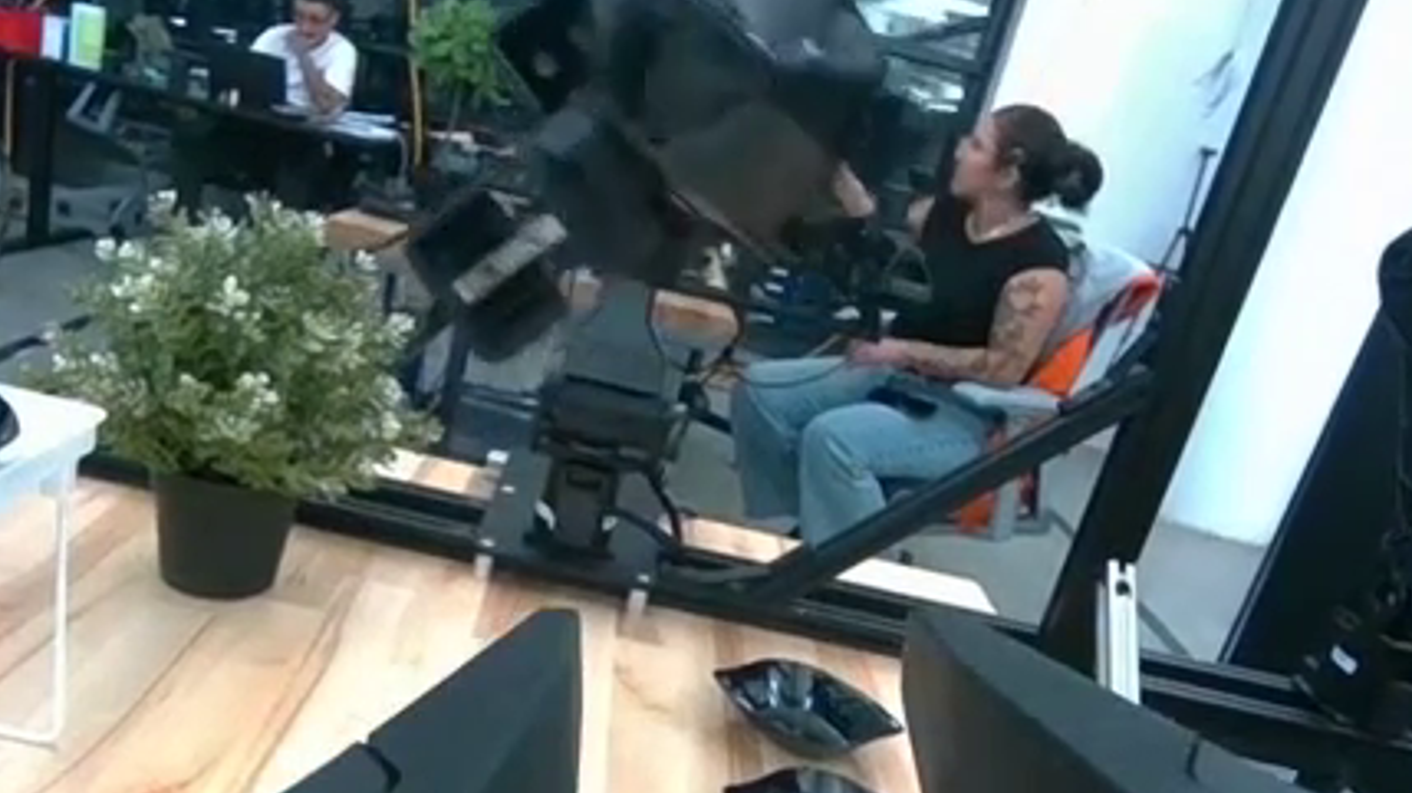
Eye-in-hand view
<question>Within the camera frame, is the green potted plant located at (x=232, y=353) situated up or down from the glossy black mini plate located at (x=801, y=702)?</question>
<answer>Up.</answer>
<question>To get the glossy black mini plate located at (x=801, y=702) over to the green potted plant, would it have to go right or left in the image?</question>
<answer>Left.</answer>
<question>Is the glossy black mini plate located at (x=801, y=702) too wide to fit in a gripper that opens to 30 mm? True or false?</question>
<answer>True.</answer>
